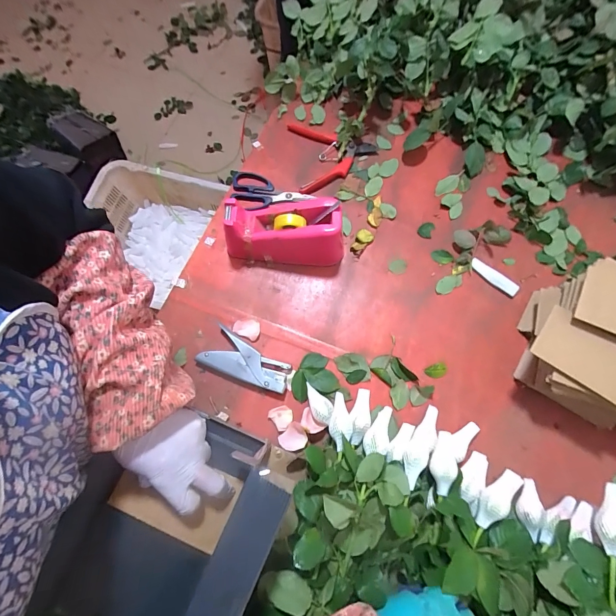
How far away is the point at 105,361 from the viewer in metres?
0.31

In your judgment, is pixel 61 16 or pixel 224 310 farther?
pixel 61 16

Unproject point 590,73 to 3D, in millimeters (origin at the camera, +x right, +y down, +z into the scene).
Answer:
(517, -429, 607)

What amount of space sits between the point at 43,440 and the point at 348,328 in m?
0.43

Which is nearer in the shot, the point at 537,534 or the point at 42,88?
the point at 537,534

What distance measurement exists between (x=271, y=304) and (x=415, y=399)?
0.29 metres

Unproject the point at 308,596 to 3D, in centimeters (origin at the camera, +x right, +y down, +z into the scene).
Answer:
(0.1, 33.9, 39.0)

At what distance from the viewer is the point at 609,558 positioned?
0.40 meters

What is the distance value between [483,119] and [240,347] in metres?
0.63

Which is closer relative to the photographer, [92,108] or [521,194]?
[521,194]

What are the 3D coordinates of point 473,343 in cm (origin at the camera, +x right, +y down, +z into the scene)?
(27.9, 5.9, 56.0)

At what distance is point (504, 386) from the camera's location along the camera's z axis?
0.54 meters

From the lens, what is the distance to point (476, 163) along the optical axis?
2.081ft

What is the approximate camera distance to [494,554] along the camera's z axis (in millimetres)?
442

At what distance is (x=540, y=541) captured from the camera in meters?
0.46

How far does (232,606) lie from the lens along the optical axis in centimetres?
30.3

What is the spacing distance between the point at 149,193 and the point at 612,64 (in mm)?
1327

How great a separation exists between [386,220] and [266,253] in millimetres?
236

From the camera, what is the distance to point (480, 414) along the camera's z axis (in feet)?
1.73

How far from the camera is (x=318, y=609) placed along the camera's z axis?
0.38m

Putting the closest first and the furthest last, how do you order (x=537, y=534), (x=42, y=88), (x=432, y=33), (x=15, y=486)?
(x=15, y=486)
(x=537, y=534)
(x=432, y=33)
(x=42, y=88)

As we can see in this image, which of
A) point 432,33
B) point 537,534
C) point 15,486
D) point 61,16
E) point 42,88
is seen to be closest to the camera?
point 15,486

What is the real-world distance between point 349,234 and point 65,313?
0.45 metres
